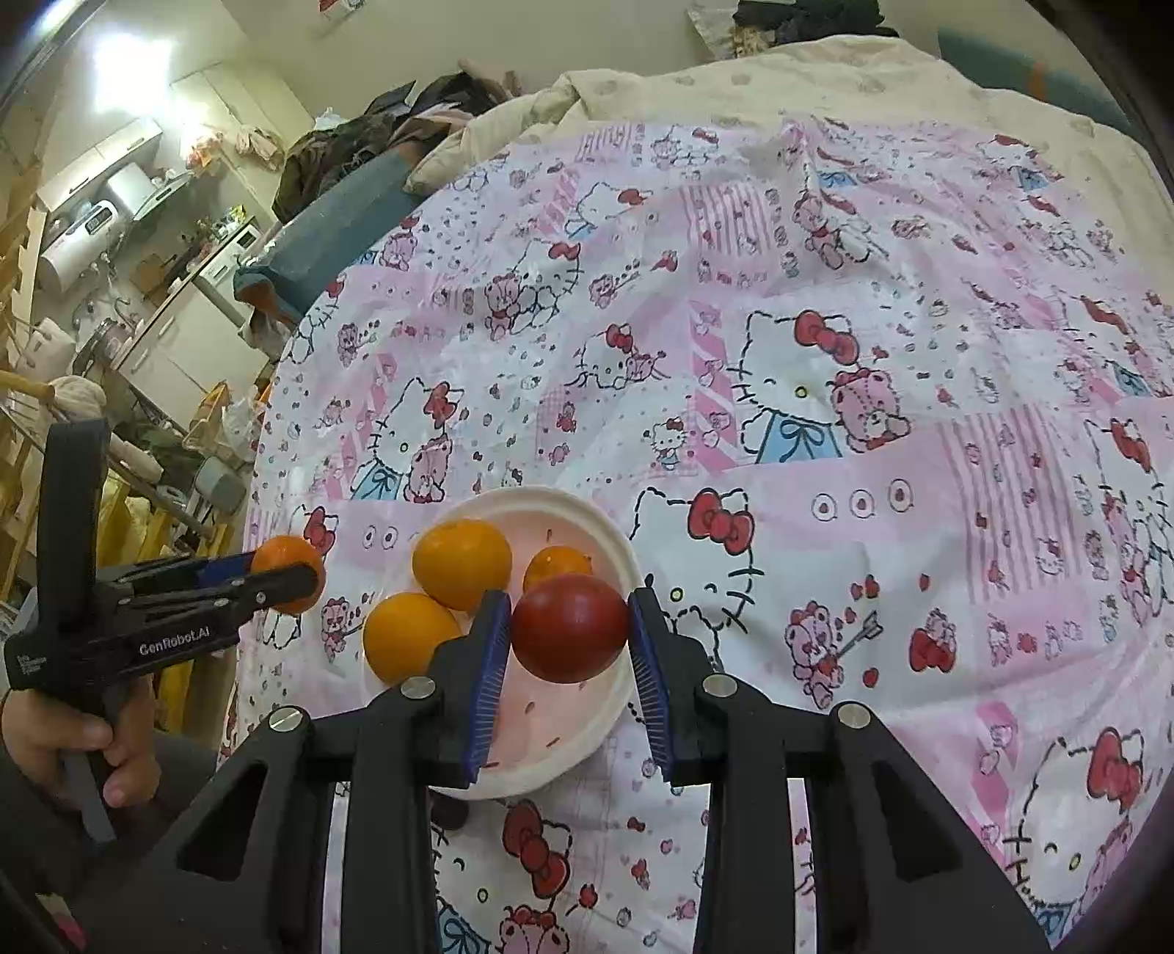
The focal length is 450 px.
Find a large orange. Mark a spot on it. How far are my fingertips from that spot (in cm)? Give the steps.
Where the fingertips would meet: at (572, 613), depth: about 12.9 cm
Large orange: at (462, 558), depth: about 25.5 cm
Ahead = object depth - fingertip depth = 25.5 - 12.9 = 12.6 cm
Right of the fingertips: about -6.2 cm
Down from the fingertips: about 0.4 cm
Straight-line distance = sqrt(ahead^2 + right^2 + down^2) = sqrt(12.6^2 + (-6.2)^2 + 0.4^2) = 14.0 cm
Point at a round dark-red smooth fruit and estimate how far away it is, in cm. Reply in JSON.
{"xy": [569, 630], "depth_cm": 10.7}
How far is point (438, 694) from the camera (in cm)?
7.3
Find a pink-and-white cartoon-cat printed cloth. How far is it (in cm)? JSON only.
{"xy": [858, 379], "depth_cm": 23.7}
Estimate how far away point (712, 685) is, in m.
0.07
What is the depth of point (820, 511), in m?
0.21
